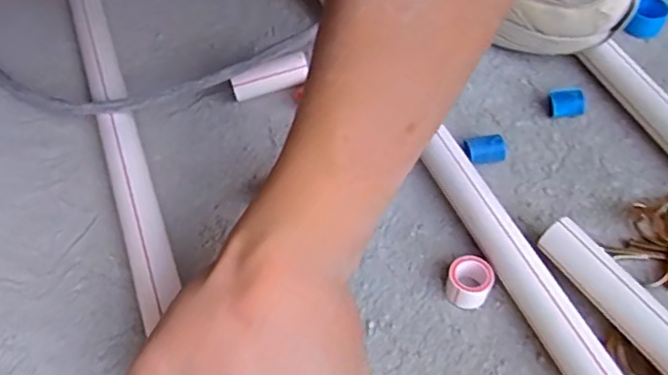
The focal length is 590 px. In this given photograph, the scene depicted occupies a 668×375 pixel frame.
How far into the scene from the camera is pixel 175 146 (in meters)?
0.43

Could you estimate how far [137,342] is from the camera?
1.140 feet

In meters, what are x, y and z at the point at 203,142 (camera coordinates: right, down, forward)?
(-0.096, -0.033, 0.434)

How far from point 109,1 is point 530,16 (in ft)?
1.18

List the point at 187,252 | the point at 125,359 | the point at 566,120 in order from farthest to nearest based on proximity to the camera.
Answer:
the point at 566,120
the point at 187,252
the point at 125,359

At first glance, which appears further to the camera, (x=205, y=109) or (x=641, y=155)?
(x=205, y=109)

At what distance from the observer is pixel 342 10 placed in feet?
0.74

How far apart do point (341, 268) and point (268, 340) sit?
0.144 feet

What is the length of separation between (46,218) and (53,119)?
0.09 metres

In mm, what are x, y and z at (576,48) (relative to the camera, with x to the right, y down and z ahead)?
(176, -101, 428)

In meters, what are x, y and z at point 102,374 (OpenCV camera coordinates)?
(-0.132, 0.107, 0.338)

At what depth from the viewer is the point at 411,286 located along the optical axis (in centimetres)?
36.1

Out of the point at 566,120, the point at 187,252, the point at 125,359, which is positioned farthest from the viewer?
the point at 566,120

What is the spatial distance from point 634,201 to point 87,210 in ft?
1.19

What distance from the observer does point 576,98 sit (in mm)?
417

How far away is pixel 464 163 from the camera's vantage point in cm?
37.6

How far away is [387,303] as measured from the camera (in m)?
0.35

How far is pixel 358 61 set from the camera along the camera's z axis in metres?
0.23

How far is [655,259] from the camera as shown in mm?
355

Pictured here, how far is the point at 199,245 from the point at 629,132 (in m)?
0.31

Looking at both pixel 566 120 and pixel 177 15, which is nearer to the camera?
pixel 566 120

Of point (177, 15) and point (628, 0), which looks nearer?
point (628, 0)

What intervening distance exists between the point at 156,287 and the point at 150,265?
0.050 feet
